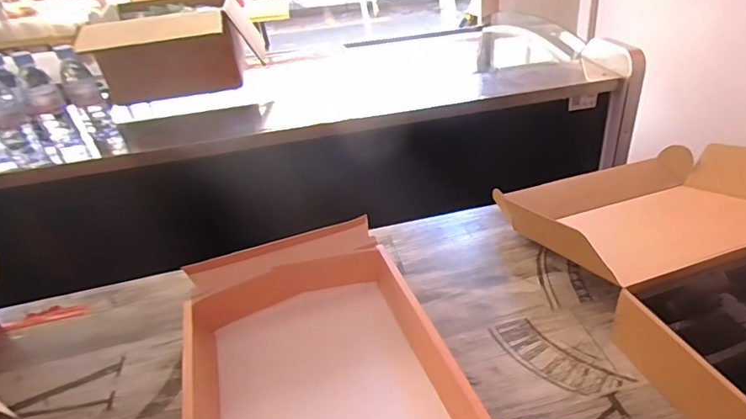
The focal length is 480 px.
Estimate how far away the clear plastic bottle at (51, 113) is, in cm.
100.3
